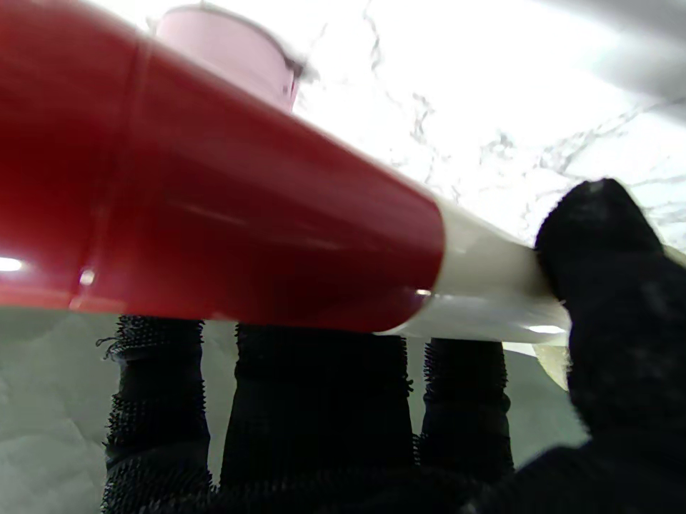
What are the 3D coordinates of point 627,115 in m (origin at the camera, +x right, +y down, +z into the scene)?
(0.146, -0.073, 0.196)

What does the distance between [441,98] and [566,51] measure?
0.220ft

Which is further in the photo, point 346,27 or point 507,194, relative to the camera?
point 507,194

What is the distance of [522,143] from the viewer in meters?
0.25

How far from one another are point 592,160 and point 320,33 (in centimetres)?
19.5

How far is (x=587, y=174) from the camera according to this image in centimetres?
27.7

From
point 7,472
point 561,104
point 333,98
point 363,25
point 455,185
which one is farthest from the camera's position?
point 7,472

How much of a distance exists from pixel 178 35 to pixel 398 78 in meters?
0.10

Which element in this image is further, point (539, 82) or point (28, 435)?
point (28, 435)

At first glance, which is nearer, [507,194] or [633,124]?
[633,124]

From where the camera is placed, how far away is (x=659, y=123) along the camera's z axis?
197 mm

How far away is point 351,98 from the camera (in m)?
0.23

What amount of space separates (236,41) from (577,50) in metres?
0.15

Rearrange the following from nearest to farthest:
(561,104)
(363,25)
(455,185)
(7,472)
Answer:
(363,25) → (561,104) → (455,185) → (7,472)

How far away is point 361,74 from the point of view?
0.20m

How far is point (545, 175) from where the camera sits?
29.5cm

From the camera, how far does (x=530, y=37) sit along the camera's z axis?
15.6 cm

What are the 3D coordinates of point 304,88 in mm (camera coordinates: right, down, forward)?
(-23, -99, 232)

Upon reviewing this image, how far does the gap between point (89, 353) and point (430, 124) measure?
0.53 m

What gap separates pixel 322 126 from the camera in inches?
11.08

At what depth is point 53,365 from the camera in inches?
20.12

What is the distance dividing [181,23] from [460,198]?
29.5 centimetres

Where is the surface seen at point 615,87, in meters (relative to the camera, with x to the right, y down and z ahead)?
(0.126, -0.078, 0.176)
